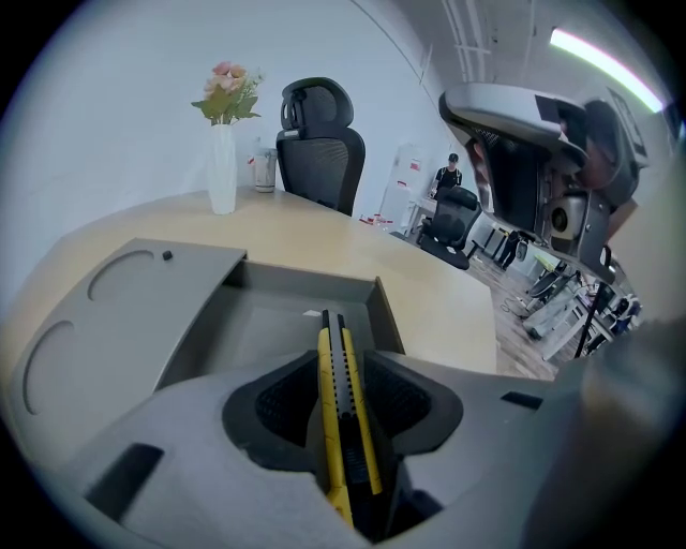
Is the spot at pixel column 391, row 125 more than 2.4 meters from where the picture was taken? Write 1 for yes and 0 for no. -> 0
how far apart the knife near column 341, row 407 and the spot at pixel column 355, row 327
(Unit: m) Round it. -> 0.08 meters
Find out if the spot at pixel column 377, row 137 is farther than 3 meters from the camera
Write 1 for yes and 0 for no. -> 0
Compute the depth of the black office chair near column 319, row 139 in camera coordinates. (Unit: m) Round it. -> 0.41 meters
Tell me how far into the scene the knife near column 341, row 407 sits, measured from the camera. (Unit: m) Round it. -> 0.08 meters
Which is nearer to us in this shot, the spot at pixel column 486, row 327 or the spot at pixel column 280, row 132? -> the spot at pixel column 486, row 327
